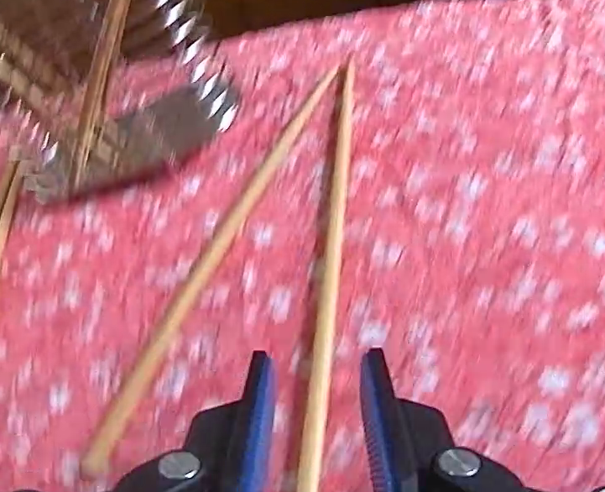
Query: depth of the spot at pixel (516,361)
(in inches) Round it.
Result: Around 6 in.
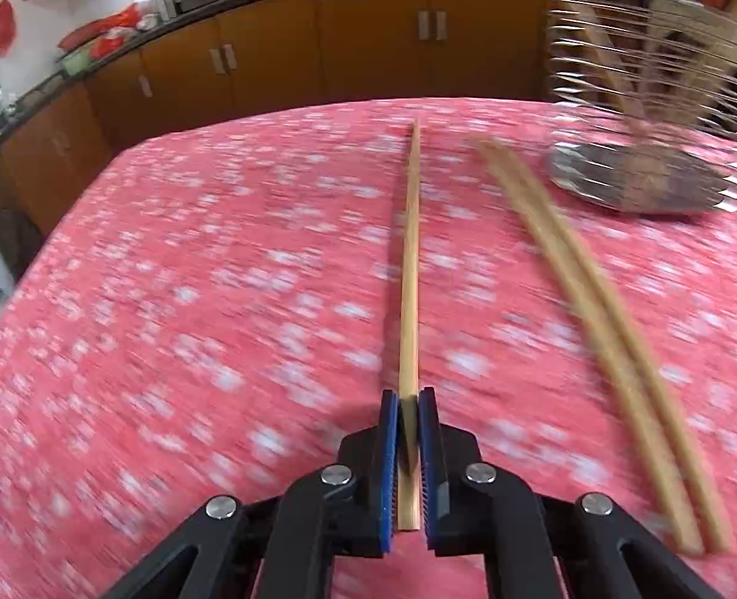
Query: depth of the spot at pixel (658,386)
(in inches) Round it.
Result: Around 4 in.
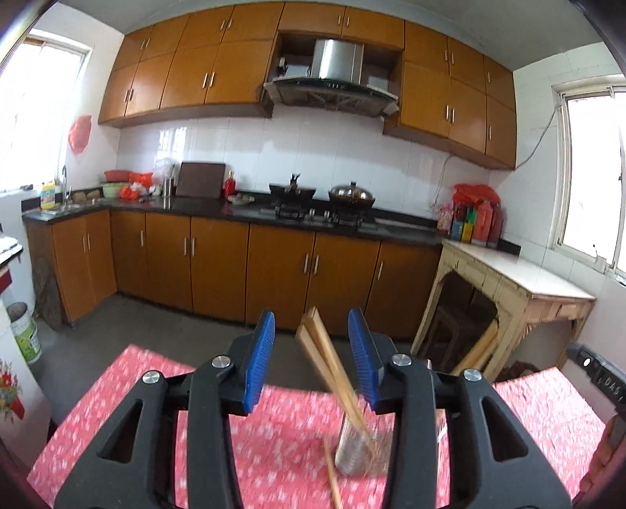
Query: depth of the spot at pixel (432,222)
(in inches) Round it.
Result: Around 73 in.
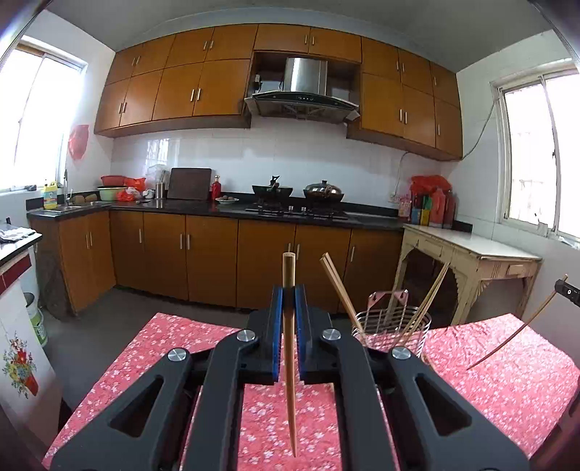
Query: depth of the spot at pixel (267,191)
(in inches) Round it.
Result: Around 61 in.
